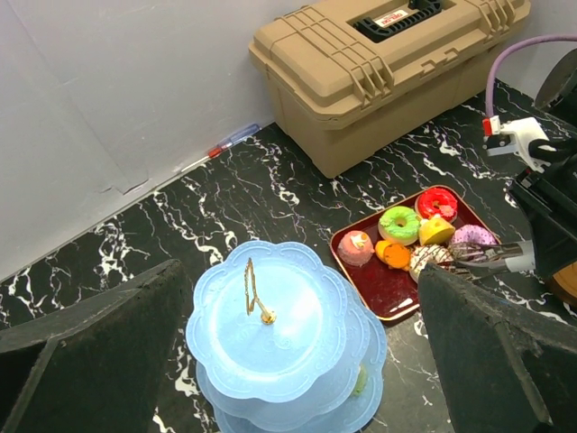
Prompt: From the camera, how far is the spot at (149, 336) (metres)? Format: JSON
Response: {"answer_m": 0.118}

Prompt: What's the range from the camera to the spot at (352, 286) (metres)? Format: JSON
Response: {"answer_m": 0.592}

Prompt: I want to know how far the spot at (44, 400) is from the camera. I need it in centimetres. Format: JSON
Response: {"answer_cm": 7.2}

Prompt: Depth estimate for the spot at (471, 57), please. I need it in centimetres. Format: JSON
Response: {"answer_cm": 66.5}

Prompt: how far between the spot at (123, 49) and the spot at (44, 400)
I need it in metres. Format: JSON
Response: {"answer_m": 0.627}

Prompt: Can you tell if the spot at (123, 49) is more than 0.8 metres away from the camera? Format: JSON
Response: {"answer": false}

